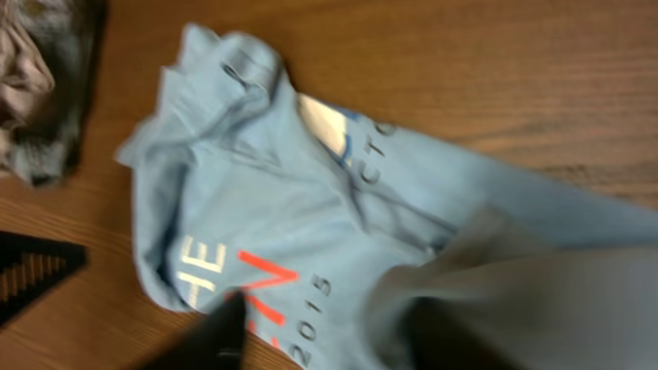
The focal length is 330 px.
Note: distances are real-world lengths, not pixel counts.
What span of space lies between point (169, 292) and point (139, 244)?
1.76 inches

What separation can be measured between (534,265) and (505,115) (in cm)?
8.3

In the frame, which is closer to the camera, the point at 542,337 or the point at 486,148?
the point at 542,337

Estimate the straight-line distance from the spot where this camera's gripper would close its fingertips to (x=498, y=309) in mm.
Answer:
113

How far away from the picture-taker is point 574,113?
173mm

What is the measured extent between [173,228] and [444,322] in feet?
0.822

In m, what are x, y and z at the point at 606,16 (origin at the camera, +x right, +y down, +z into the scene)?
(0.144, -0.086, 0.170)

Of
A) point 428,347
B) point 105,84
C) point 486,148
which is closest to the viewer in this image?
point 428,347

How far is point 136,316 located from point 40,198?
0.828 ft

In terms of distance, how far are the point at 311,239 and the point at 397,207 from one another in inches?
2.66

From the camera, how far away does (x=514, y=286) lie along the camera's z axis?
0.162 metres

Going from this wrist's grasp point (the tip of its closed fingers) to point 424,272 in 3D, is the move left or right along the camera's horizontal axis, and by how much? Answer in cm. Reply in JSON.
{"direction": "right", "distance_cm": 5.6}

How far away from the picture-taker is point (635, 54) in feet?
0.535

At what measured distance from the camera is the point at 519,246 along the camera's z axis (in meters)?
0.171

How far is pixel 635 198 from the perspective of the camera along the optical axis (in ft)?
0.519

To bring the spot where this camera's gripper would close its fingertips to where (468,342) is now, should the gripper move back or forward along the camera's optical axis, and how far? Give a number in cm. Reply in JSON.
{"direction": "back", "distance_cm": 3.3}

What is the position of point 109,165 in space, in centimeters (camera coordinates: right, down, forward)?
(-24.3, -2.0, 37.2)

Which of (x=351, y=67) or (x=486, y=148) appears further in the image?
(x=351, y=67)

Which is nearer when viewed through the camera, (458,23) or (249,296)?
(458,23)

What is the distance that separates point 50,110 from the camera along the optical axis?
372mm

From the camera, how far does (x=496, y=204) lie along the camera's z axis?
0.186 meters

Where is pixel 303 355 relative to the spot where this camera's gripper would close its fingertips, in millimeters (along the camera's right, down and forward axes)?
(-15, 86, 140)

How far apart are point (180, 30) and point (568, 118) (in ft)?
1.111

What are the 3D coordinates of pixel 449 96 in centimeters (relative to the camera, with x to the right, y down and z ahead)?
(7.6, -5.3, 20.3)

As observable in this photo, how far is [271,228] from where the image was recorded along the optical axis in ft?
0.820

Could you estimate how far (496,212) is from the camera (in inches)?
7.22

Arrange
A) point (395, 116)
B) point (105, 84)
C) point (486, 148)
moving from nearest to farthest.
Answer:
point (486, 148), point (395, 116), point (105, 84)
